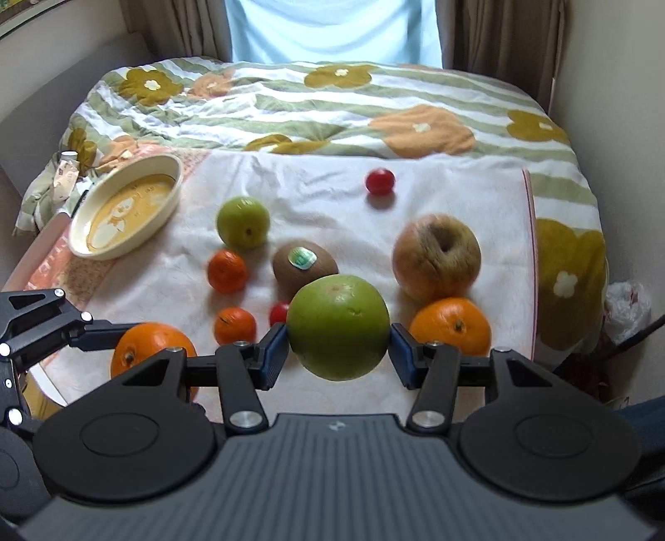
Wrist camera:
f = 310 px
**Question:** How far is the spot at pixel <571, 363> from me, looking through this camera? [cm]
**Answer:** around 52.4 centimeters

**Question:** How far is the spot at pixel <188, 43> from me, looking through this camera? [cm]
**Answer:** around 125.6 centimeters

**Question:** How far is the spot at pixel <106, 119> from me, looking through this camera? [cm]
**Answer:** around 92.8 centimeters

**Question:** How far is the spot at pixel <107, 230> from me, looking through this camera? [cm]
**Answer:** around 34.6 centimeters

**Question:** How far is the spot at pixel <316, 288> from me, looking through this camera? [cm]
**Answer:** around 13.1 centimeters

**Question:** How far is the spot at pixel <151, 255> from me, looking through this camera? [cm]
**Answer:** around 31.4 centimeters

